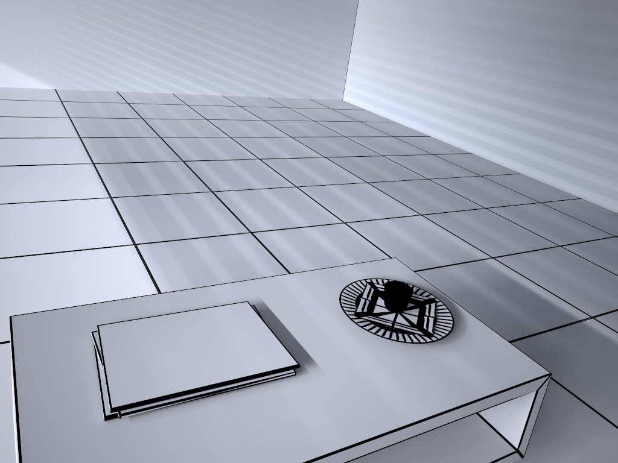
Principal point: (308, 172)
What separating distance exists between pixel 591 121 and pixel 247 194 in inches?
111

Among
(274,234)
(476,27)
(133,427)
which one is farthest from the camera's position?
(476,27)

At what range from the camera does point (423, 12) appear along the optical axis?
582cm

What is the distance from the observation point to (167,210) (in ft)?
9.72

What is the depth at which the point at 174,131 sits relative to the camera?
4.54 metres

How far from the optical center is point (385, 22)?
6376mm

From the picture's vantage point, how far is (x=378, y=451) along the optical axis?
4.45ft

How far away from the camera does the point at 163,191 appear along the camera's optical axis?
3.22 metres

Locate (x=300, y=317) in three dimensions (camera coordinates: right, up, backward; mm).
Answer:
(-24, -397, -1454)

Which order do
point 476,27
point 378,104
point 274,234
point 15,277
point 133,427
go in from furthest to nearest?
point 378,104, point 476,27, point 274,234, point 15,277, point 133,427

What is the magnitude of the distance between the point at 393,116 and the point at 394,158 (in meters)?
1.72

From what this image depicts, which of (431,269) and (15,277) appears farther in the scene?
(431,269)

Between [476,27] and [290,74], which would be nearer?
[476,27]

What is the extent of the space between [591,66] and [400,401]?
12.8ft

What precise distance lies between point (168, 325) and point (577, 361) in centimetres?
168

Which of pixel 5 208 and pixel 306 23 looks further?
pixel 306 23

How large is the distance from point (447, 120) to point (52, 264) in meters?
4.28

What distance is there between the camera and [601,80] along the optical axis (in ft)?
13.6

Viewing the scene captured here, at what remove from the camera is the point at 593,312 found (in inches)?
99.4

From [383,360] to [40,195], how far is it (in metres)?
2.32

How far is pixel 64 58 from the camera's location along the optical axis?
17.6 feet

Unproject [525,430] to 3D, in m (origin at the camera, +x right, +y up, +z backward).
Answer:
(0.57, -0.68, -1.40)

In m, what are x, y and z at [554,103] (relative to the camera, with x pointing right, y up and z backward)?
(2.08, 0.58, -4.50)
